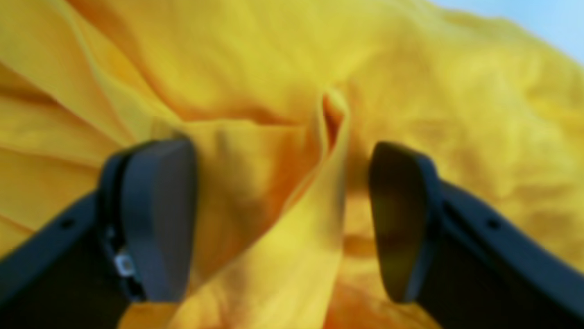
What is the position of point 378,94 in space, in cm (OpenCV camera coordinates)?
(2.4, -2.0, 10.9)

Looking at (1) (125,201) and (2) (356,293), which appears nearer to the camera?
(1) (125,201)

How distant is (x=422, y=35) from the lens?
0.379ft

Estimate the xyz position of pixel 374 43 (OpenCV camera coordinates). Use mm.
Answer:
(25, -36, 117)

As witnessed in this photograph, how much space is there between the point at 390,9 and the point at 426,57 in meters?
0.019

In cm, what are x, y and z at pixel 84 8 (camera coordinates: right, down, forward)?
(-7.0, -5.3, 13.0)

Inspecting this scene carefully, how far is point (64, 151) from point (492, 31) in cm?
14.5

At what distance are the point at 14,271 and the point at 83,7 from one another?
10.3 centimetres

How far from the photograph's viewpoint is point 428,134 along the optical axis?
0.107 meters

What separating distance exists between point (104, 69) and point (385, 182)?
0.089 m

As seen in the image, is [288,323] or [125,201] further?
[288,323]

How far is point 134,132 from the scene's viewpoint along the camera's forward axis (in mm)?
113

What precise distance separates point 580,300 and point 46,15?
0.518ft

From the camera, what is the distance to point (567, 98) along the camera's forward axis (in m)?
0.122

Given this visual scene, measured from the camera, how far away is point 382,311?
0.358 feet

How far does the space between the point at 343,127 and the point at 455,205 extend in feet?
0.121

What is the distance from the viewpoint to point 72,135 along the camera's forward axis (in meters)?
0.129

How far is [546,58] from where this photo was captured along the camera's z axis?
122mm

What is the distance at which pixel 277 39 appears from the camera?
4.70 inches

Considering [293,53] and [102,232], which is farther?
[293,53]

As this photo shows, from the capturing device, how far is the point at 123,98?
11.3 centimetres
